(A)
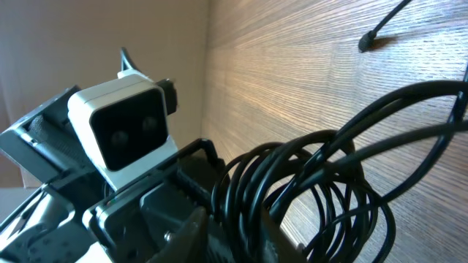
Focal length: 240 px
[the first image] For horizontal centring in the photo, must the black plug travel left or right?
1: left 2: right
1: left
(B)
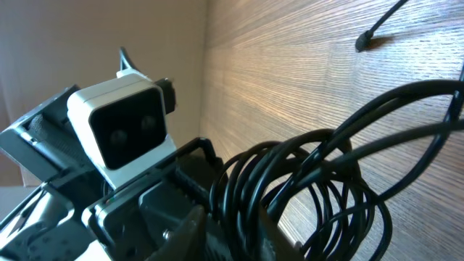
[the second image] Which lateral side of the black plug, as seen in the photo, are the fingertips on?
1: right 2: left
2: left
